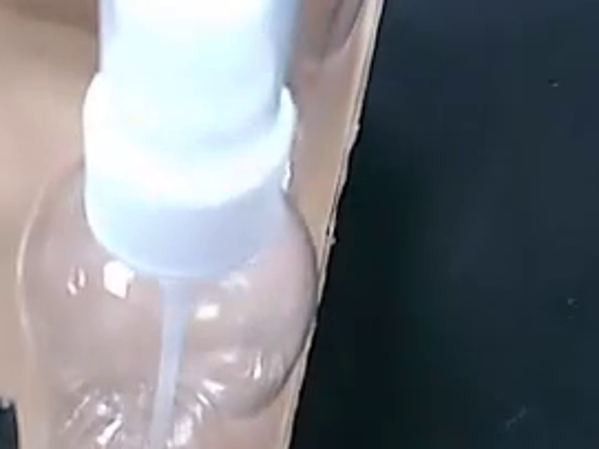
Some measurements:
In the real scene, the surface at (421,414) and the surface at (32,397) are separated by 8 cm, point to point.
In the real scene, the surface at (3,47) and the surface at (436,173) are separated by 11 cm, point to point.
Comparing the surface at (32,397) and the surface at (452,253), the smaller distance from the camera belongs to the surface at (32,397).
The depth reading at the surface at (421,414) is 22 cm.
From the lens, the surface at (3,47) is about 25 cm away.
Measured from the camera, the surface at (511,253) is 25 cm away.
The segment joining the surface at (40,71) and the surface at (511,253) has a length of 12 cm.
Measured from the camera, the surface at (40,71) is 25 cm away.
